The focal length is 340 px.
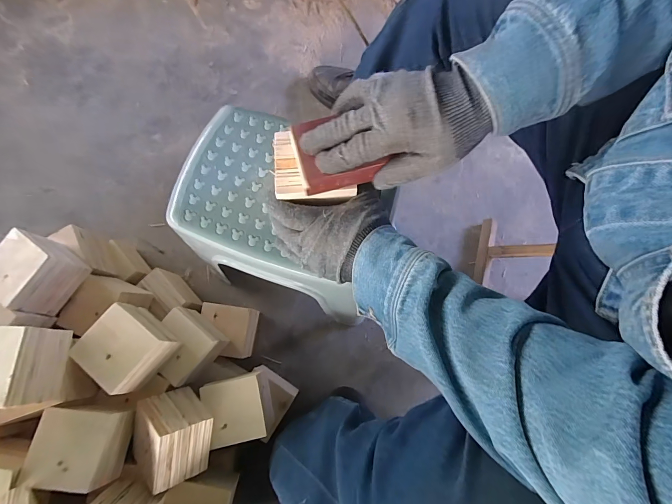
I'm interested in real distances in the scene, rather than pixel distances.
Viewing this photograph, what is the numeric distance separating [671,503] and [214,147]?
1.770ft

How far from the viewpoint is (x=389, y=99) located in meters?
0.31

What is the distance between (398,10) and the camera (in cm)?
54.1

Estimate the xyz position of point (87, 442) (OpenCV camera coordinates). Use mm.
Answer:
(-343, 262, 466)

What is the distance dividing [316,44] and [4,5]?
2.824ft

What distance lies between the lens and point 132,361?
48.3 centimetres

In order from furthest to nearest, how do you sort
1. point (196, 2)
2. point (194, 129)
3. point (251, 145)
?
1. point (196, 2)
2. point (194, 129)
3. point (251, 145)

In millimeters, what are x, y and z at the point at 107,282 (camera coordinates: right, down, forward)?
(-416, 55, 615)

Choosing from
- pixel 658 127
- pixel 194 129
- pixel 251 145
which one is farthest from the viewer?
pixel 194 129

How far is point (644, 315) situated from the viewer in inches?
6.61

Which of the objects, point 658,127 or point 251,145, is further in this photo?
point 251,145

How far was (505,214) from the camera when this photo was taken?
0.78 meters

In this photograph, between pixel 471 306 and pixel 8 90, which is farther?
pixel 8 90

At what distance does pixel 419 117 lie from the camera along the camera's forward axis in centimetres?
29.3

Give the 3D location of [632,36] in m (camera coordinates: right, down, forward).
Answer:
(0.237, -0.172, 0.271)

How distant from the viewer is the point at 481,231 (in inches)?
29.09

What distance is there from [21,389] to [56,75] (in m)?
0.85

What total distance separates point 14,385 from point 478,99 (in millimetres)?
599

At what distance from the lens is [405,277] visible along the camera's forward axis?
0.32m

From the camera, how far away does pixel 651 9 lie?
25.6 centimetres

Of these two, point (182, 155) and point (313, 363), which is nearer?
point (313, 363)

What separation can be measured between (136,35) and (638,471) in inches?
47.79

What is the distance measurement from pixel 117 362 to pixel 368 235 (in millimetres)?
404
